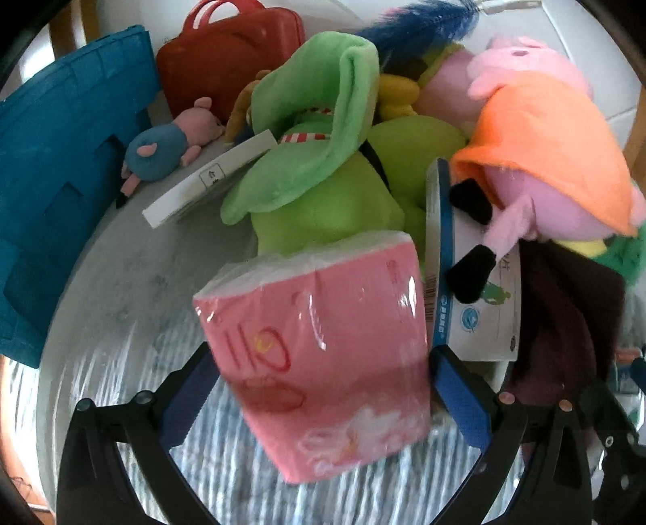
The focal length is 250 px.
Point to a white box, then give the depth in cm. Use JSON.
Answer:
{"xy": [477, 307], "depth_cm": 10.3}

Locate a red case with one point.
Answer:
[226,53]

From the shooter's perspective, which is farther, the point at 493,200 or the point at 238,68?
the point at 238,68

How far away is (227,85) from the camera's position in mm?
285

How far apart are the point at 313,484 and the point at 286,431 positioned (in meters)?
0.08

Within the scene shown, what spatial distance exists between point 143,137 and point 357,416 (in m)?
0.42

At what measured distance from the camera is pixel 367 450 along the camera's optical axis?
0.09 metres

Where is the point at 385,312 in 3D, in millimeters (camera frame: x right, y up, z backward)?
(23, -15, -89)

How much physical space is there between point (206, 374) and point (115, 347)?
0.17m

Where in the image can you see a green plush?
(323, 154)

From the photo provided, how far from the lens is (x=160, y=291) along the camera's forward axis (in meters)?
0.20

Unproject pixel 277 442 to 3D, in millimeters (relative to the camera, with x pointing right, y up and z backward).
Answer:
(-19, -72, -86)

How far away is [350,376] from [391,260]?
0.05 m

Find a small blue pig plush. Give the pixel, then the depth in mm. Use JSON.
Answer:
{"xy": [162, 150], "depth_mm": 282}

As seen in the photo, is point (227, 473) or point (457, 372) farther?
point (227, 473)

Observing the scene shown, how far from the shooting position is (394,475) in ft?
0.38

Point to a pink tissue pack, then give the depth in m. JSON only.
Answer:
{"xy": [323, 343], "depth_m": 0.086}

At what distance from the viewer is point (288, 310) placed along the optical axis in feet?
0.28

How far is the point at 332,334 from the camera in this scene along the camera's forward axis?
0.09 metres

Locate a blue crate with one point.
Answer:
[53, 182]

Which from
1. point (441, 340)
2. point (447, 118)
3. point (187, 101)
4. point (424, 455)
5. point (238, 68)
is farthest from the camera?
point (187, 101)

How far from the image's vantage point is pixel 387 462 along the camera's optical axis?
0.12 meters

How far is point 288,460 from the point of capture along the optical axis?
8.7cm
